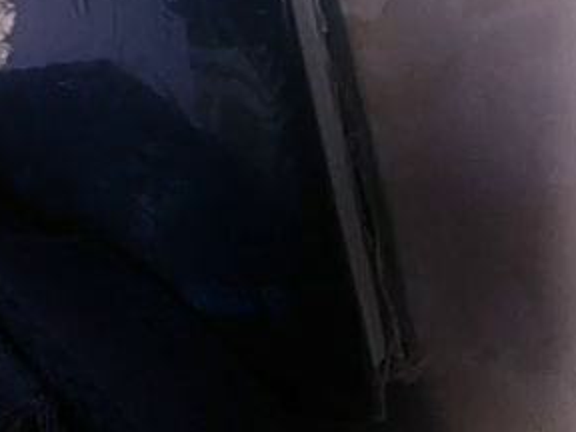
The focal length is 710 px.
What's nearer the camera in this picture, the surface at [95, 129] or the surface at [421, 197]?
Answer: the surface at [421, 197]
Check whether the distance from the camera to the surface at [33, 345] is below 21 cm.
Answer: yes
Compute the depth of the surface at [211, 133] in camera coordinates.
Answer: 12.9 cm
